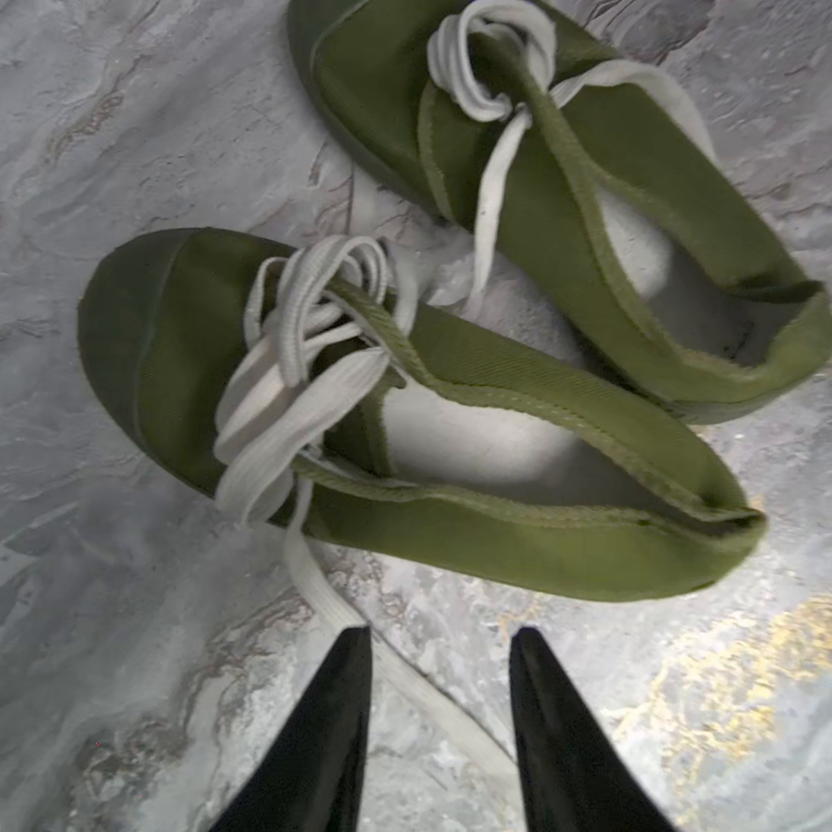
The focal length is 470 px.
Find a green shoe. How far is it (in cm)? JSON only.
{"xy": [571, 227], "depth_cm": 15.2}
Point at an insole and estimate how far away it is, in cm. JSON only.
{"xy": [497, 452], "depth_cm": 20.7}
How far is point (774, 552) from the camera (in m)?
0.196
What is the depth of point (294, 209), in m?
0.228
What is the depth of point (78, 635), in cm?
20.7
